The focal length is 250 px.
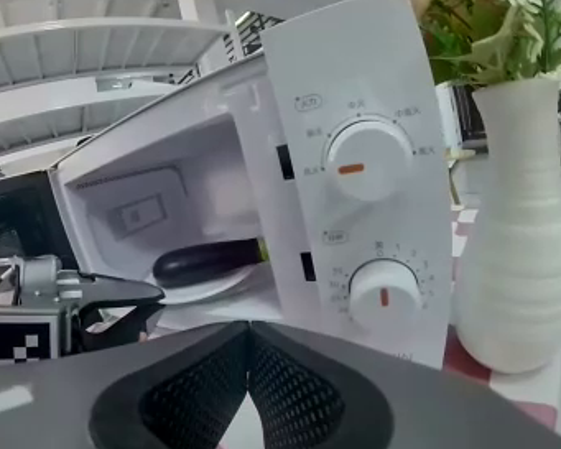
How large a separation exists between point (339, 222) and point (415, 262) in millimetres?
45

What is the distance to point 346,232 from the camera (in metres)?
0.132

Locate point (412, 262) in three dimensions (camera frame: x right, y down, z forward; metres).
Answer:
(0.069, 0.021, 0.124)

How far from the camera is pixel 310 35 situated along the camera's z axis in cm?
10.0

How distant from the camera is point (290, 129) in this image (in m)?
0.123

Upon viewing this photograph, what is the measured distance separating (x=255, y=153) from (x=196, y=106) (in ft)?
0.195

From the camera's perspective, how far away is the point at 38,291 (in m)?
0.140

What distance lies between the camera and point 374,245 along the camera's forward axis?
0.128m

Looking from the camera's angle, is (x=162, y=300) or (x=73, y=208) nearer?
(x=162, y=300)

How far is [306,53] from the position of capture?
104 millimetres

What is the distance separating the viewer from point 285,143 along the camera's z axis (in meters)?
0.155

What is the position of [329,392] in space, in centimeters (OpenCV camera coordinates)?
(1.6, 5.1, 6.9)

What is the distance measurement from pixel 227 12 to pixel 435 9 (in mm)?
1811

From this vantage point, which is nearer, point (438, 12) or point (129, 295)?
point (438, 12)

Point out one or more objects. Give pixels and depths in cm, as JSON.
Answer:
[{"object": "dark purple eggplant", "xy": [208, 260], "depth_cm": 27.7}]

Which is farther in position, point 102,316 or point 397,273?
point 102,316

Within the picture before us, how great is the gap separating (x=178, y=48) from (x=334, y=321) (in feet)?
6.284

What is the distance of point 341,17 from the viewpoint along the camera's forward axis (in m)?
0.093
